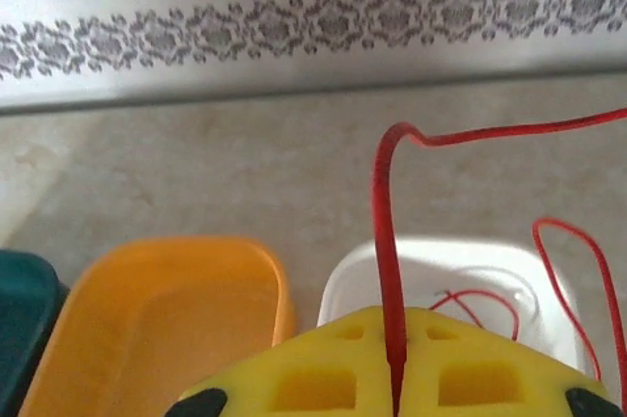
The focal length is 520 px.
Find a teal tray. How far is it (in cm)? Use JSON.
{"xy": [16, 294], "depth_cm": 44.1}
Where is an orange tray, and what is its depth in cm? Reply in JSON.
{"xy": [165, 311], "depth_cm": 41.6}
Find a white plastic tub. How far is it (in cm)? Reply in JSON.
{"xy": [436, 265], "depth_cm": 38.0}
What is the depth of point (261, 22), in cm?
50.1
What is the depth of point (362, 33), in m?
0.509
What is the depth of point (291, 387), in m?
0.070
